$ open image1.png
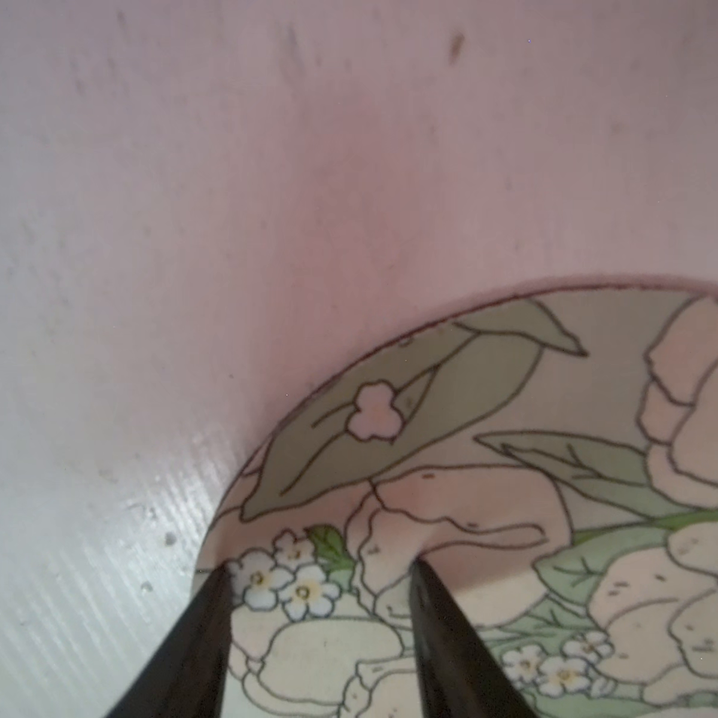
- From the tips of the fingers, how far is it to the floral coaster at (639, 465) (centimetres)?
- 7.3 centimeters
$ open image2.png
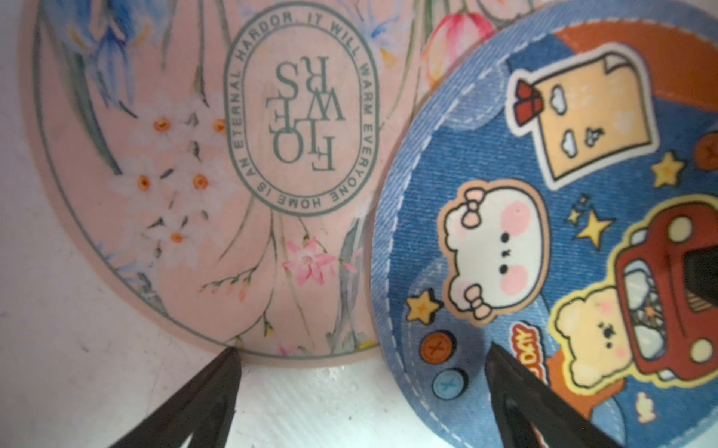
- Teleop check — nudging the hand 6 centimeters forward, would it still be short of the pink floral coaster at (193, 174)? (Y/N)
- N
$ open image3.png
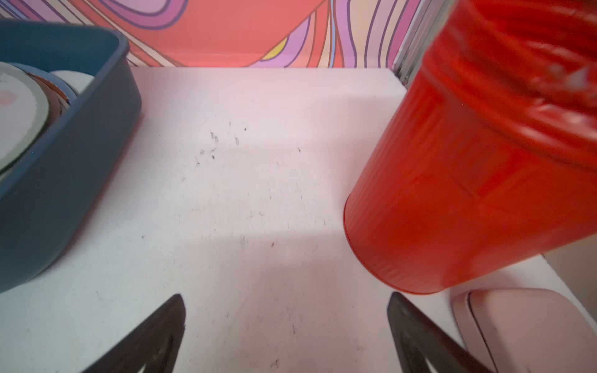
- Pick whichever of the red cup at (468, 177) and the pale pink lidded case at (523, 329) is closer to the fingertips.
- The red cup
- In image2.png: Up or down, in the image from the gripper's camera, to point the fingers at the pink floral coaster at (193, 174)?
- Up
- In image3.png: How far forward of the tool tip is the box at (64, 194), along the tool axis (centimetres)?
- 6.6 centimeters
